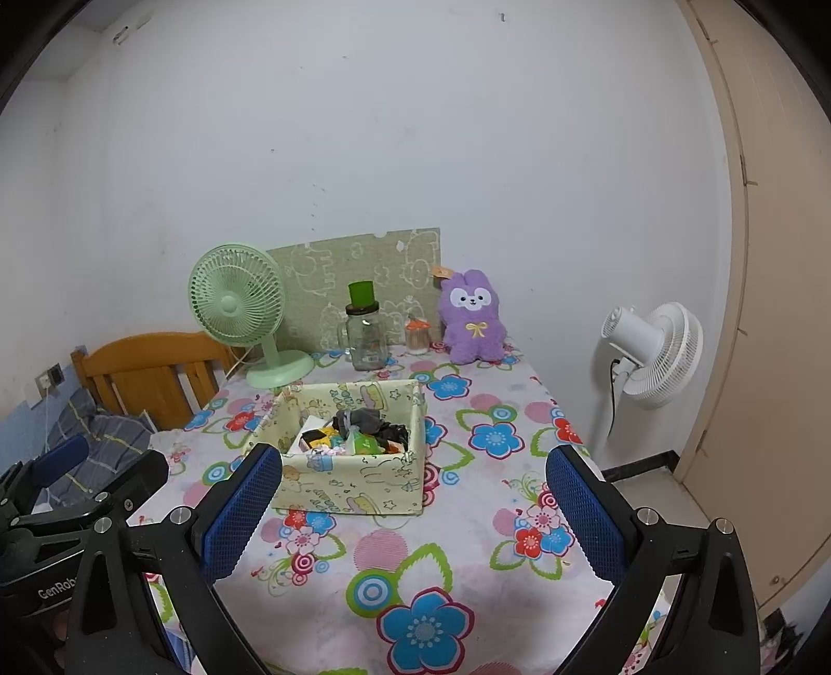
Does nudging the white floor fan @ (659, 350) on its right side, as the camera sees it, move it closer or farther, relative to the purple plush rabbit @ (468, 303)?
closer

If the white floor fan @ (659, 350) were pushed straight toward the green lid @ (362, 294), which way would it move from the camera's view, left or right?
left

From the camera's view, can you rule out the purple plush rabbit @ (468, 303) being to the right of the green desk fan @ (235, 286)?
no

To remove the green desk fan @ (235, 286) from the shot by discarding one half, left or right, which half goes?
left

